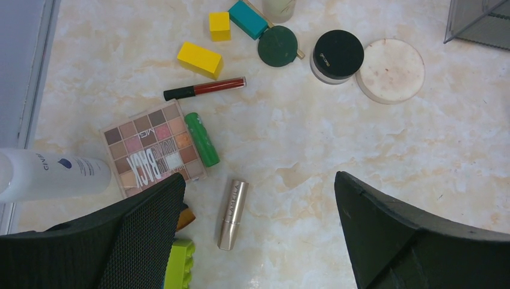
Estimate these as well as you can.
- Would the beige disc located at (390, 75) go between two walls 6 inches apart? Return a boolean.
- true
- Quick one: depth of the teal block?
- roughly 13.2 inches
- Please work out how wide the green disc located at (276, 48) is.
- roughly 2.0 inches
- How far is the beige disc located at (390, 75) from me, looking through this camera?
- roughly 13.1 inches
